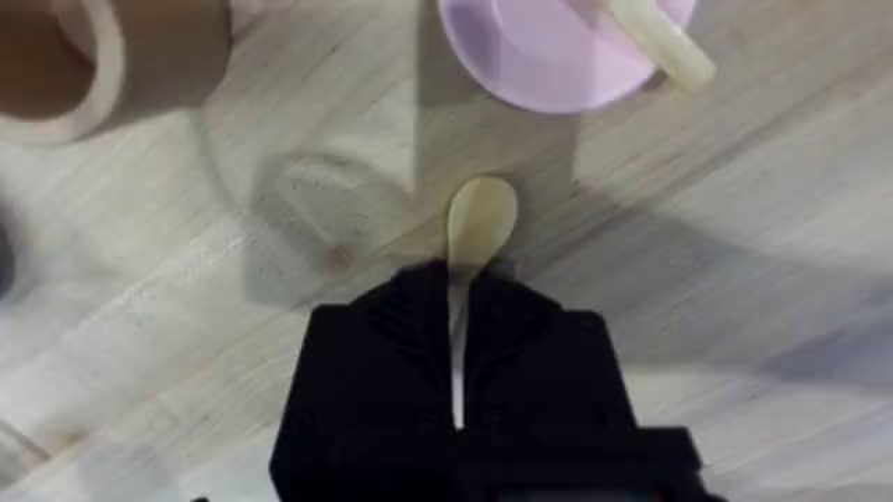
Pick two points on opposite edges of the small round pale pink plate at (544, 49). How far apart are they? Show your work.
True size ≈ 6.0 cm
Edge pixels: (458, 57), (645, 57)
Apparent size = 645 - 458 = 187 px
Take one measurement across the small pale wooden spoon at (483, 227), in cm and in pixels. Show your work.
True size ≈ 2.6 cm
Edge pixels: (448, 227), (514, 227)
Apparent size = 514 - 448 = 66 px
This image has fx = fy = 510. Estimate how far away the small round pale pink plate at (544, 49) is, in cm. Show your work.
Distance from the camera = focal length · true size / apparent size = 510 · 6.0 / 187 = 16.4 cm
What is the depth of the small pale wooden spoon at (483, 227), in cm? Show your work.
Distance from the camera = focal length · true size / apparent size = 510 · 2.6 / 66 = 20.1 cm
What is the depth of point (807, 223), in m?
0.195
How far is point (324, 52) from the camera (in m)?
0.175
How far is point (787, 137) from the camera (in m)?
0.182
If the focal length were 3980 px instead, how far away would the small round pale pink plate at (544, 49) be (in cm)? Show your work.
Distance from the camera = focal length · true size / apparent size = 3980 · 6.0 / 187 = 127.7 cm
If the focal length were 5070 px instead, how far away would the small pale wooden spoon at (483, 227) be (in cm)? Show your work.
Distance from the camera = focal length · true size / apparent size = 5070 · 2.6 / 66 = 199.7 cm
